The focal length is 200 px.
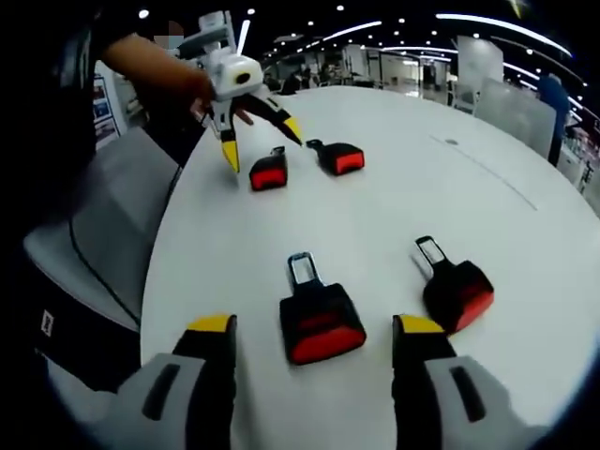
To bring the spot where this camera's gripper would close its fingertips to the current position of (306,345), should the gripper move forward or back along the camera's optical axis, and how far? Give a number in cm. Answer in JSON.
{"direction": "back", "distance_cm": 2.6}

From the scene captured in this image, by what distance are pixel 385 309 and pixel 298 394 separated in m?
0.088

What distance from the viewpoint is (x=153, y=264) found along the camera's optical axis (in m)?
0.200

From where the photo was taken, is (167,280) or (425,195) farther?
(425,195)

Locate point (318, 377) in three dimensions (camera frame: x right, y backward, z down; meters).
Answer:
(0.007, -0.106, 0.098)

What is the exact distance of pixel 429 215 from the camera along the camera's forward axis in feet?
0.626

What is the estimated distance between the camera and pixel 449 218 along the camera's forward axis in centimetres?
18.2

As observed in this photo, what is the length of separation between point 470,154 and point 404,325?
420 mm

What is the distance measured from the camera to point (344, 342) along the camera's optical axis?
100 mm

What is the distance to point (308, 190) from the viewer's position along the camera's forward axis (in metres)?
0.251

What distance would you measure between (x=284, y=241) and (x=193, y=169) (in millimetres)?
357

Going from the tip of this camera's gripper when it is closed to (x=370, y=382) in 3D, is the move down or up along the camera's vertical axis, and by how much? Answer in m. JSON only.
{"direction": "down", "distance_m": 0.038}

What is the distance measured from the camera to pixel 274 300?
152 mm

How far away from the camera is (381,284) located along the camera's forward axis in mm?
148

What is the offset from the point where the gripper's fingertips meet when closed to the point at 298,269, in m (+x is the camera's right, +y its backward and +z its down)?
(-0.012, -0.045, -0.028)

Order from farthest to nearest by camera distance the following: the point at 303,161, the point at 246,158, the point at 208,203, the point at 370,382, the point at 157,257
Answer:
the point at 246,158, the point at 303,161, the point at 208,203, the point at 157,257, the point at 370,382

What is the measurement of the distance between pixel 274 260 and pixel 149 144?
18.17 inches

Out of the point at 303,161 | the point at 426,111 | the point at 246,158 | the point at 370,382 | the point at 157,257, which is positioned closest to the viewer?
the point at 370,382

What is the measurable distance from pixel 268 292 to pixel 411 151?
0.331m

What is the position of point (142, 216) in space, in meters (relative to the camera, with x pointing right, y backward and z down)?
(-0.293, -0.261, -0.026)

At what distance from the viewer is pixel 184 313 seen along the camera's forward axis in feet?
0.490

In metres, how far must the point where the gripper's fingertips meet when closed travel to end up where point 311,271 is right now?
0.049

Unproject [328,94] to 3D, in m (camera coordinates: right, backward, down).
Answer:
(0.123, -0.944, -0.787)

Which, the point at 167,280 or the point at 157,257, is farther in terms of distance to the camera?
the point at 157,257

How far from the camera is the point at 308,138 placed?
399mm

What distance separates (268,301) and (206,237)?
122 millimetres
